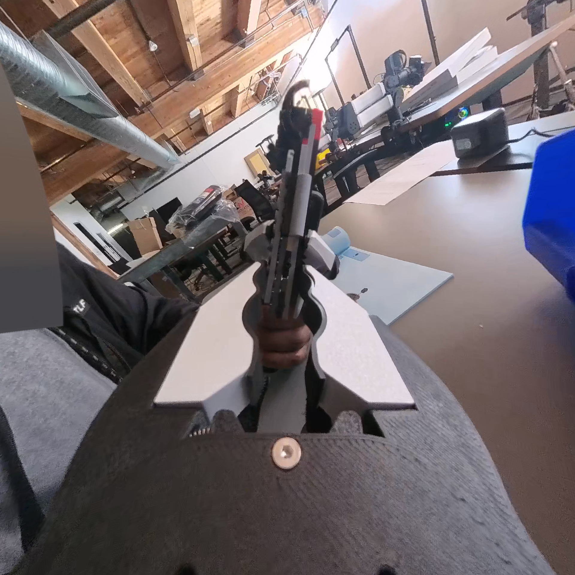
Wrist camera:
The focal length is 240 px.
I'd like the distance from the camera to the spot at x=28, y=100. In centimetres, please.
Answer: 211.2 cm
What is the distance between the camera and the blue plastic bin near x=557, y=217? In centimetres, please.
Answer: 17.3 cm
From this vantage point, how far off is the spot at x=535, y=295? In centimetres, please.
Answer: 18.9 cm
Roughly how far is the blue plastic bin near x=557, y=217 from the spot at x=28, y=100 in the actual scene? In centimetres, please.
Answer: 351.1 cm
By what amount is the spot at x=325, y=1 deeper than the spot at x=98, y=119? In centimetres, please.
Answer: 169.6 cm
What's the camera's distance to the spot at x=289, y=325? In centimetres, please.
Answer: 22.0 cm
